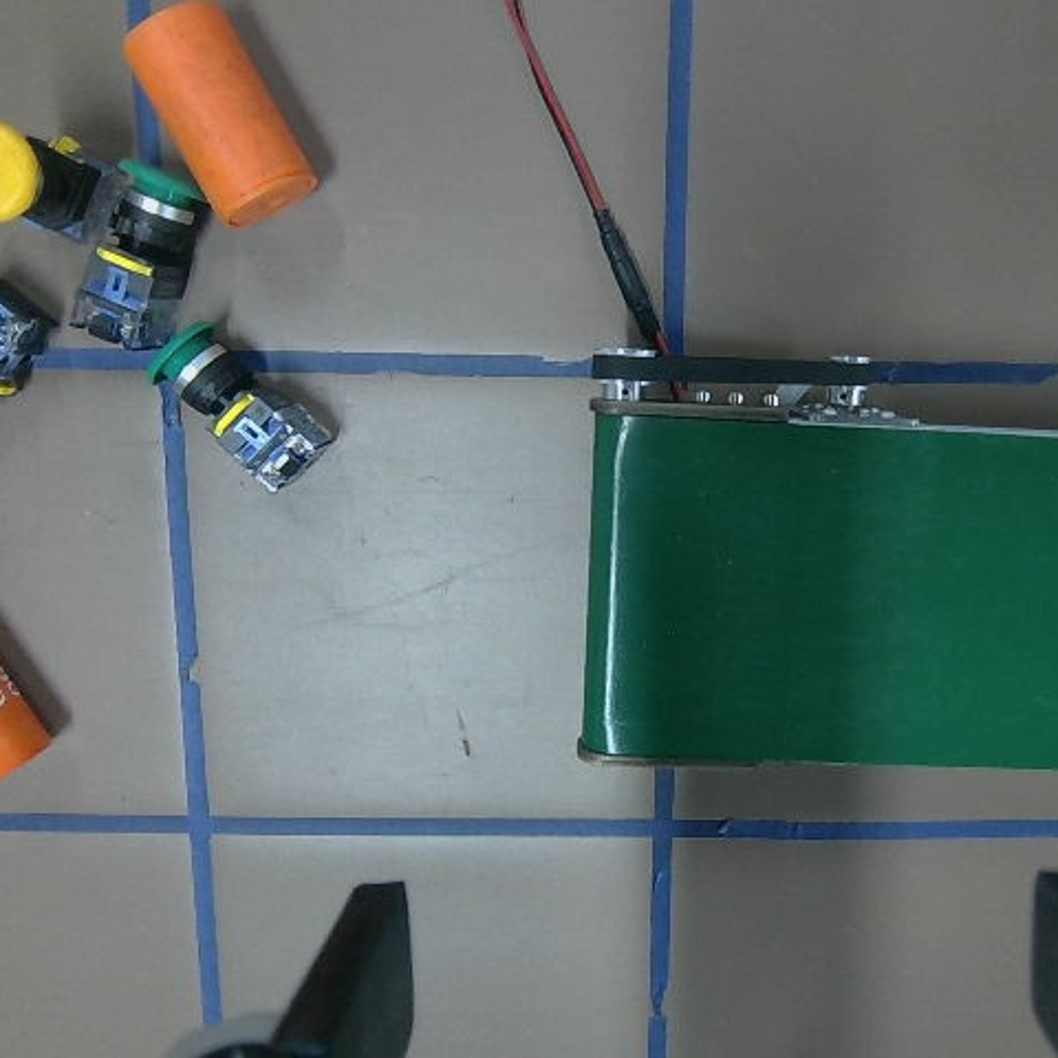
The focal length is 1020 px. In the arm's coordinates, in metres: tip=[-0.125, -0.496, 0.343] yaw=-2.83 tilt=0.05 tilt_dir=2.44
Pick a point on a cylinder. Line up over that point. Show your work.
Cylinder: pixel (190, 60)
Going straight down, the gripper lands at: (649, 565)
Gap right in the image: about -0.185 m
Gap up in the image: about 0.212 m
Image right, in the arm's axes = (cos(yaw), sin(yaw)) = (cos(-2.83), sin(-2.83)) = (-0.952, -0.307)
Image up, in the arm's axes = (-sin(yaw), cos(yaw)) = (0.307, -0.952)
Move = gap right * image right + gap up * image up = -0.185 * (-0.952, -0.307) + 0.212 * (0.307, -0.952) = (0.241, -0.145) m
Goal = tip + move = (-0.125, -0.496) + (0.241, -0.145) = (0.116, -0.641) m
Distance to move = sqrt(0.241^2 + (-0.145)^2) = 0.281 m
Lined up before the move (within 0.02 m)? 0.281 >= 0.02, so no
